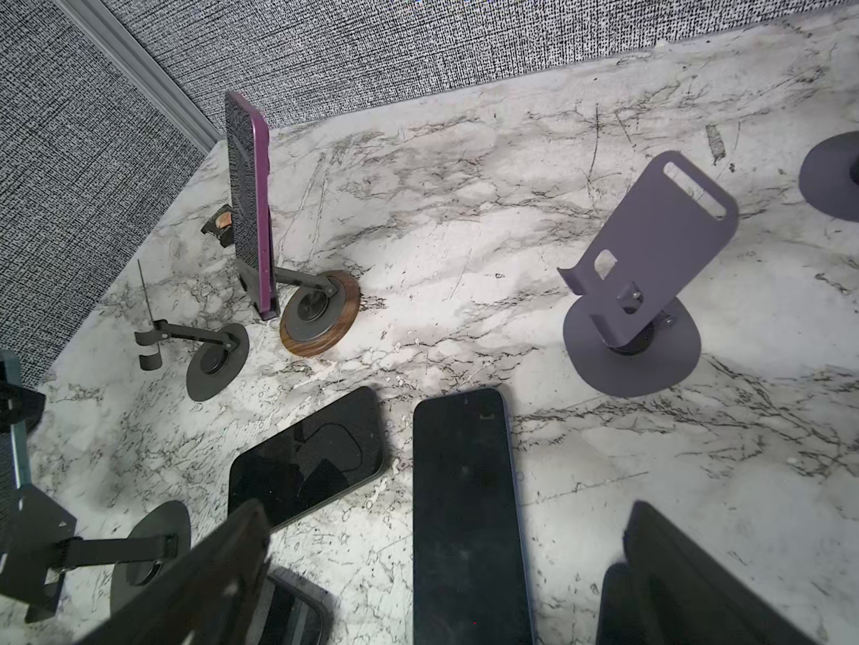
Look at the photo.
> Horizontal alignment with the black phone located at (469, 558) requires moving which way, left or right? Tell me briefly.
Right.
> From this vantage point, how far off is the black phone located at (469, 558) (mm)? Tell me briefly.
223 millimeters, roughly.
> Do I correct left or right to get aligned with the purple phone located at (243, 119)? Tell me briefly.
left
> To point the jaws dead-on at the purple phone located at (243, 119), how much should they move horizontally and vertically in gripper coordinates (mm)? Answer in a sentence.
Move the gripper 146 millimeters left and 89 millimeters up.
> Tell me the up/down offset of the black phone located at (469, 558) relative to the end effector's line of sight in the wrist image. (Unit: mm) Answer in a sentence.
Nudge it 134 millimeters down.
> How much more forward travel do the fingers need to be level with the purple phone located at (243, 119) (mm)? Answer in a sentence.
I'd say 220 millimeters.
